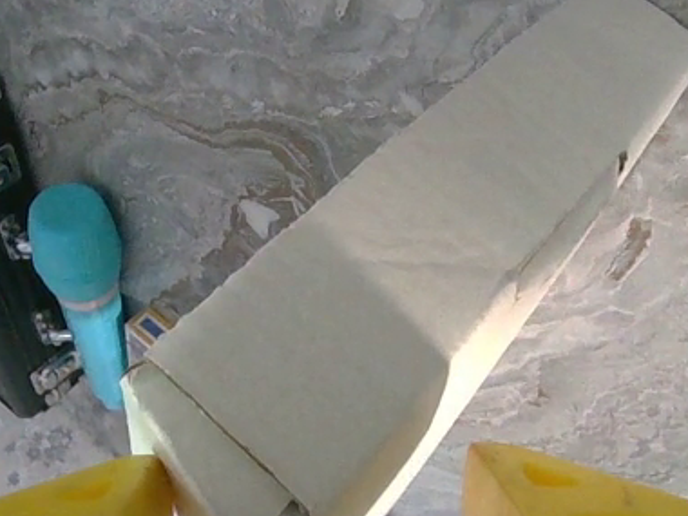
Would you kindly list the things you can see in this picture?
I can see a long cardboard box, a teal object with a rounded head, a small box with a blue patch, part of a black case with metal latches, and yellow gripper fingers on a marble-patterned surface.
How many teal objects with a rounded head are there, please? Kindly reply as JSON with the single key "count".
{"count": 1}
How far is the teal cylinder at (80, 277) in front of your fingers, counting only the gripper's forward direction in centimeters?
24.3
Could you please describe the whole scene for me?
A long, plain cardboard box lies diagonally across a grey, marble-patterned surface, partly in shadow. To its left are a teal object with a rounded head and a narrower handle, a small box with a blue patch, and part of a black case with metal latches. Yellow gripper parts show along the bottom edge.
Using the camera on my hand, how far up or down is the paper box at (437, 268) from where I point in centimeters? Use signs: + is down.
-2.1
